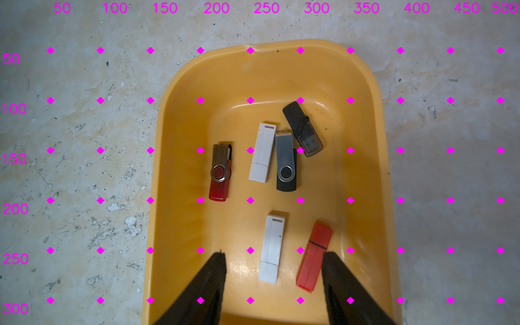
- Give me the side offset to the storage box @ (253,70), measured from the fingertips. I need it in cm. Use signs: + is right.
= -1.5
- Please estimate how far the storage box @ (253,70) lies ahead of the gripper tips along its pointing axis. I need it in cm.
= 11.1
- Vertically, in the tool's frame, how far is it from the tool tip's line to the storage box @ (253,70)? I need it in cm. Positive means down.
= -8.2
